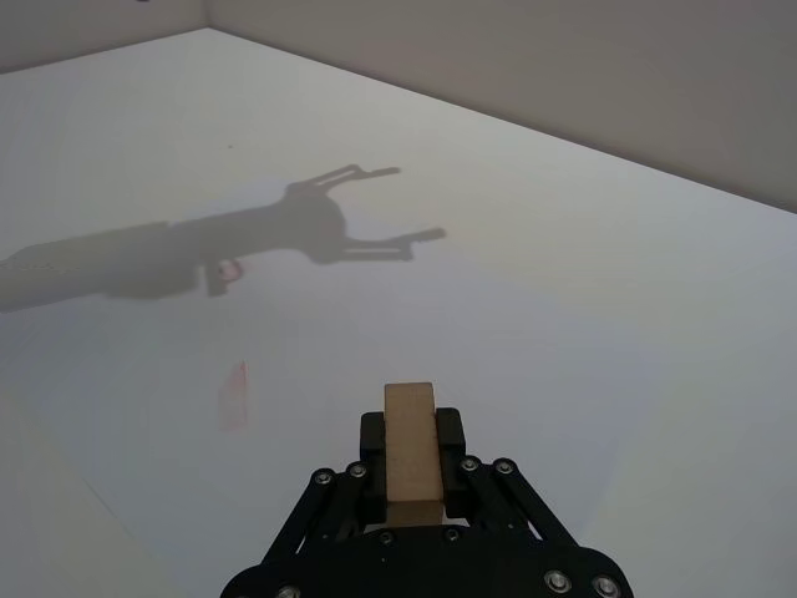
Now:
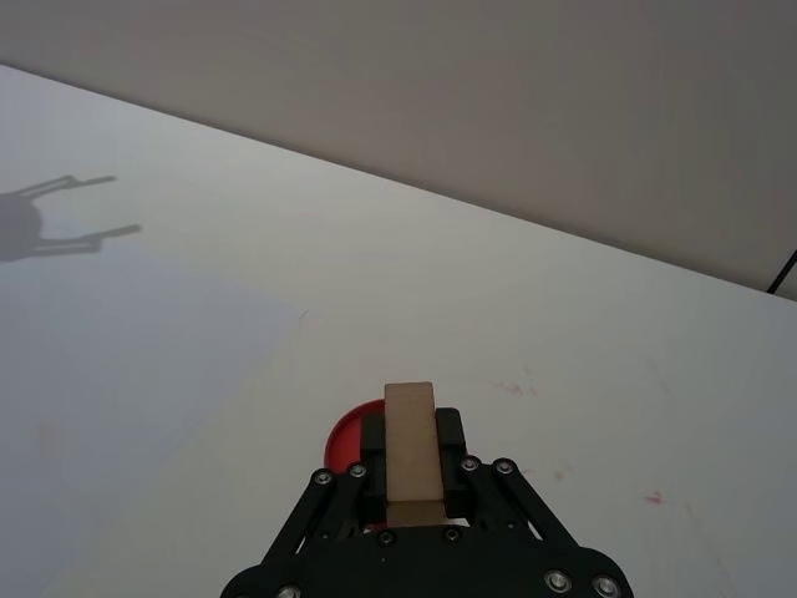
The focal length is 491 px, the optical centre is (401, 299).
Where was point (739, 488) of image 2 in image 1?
out of view
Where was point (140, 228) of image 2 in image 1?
[444, 232]
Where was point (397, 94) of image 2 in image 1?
[769, 80]
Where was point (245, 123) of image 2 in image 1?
[525, 110]
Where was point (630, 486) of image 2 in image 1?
out of view
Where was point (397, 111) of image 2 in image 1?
[760, 103]
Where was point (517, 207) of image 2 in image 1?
out of view
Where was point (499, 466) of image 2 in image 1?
on the gripper
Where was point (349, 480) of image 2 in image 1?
on the gripper
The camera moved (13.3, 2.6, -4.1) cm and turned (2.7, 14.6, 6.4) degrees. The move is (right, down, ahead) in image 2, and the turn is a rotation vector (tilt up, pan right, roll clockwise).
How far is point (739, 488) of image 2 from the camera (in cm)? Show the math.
In image 1: out of view, so can't triangulate
Depth ≈ 23.3 cm
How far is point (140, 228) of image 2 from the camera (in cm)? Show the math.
In image 1: (444, 232)
Lens distortion: small
Corrected for the turn = (444, 232) rotated by (-2.7, -14.6, -6.4) degrees = (312, 258)
Parallax in x = 312 − 140 = 172 px
Pixels from centre = 312 − 401 = -89 px
Depth = (focal length × move right − pixels from centre × move ahead) / parallax = (491 × 13.3 − (-89) × (-4.1)) / 172 = (6530.3 − 364.9) / 172 = 6165.4 / 172 = 35.8 cm
